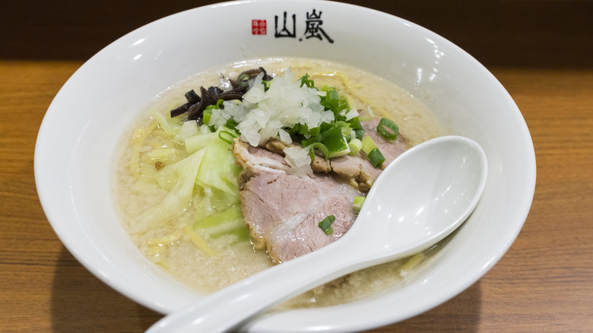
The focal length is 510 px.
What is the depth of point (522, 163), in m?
0.214
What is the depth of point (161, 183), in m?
0.258
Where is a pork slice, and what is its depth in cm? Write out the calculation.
Location: (290, 205)
Endpoints: (239, 176), (343, 234)
Apparent size = sqrt((343 - 239)**2 + (234 - 176)**2) = 119 px
True size ~ 5.4 cm
Depth = focal length * true size / apparent size = 510 * 5.4 / 119 = 23.1 cm
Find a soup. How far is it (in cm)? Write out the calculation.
Location: (231, 240)
Endpoints: (122, 215), (443, 131)
Apparent size = sqrt((443 - 122)**2 + (215 - 131)**2) = 332 px
True size ~ 16.4 cm
Depth = focal length * true size / apparent size = 510 * 16.4 / 332 = 25.2 cm
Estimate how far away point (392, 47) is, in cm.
30.0
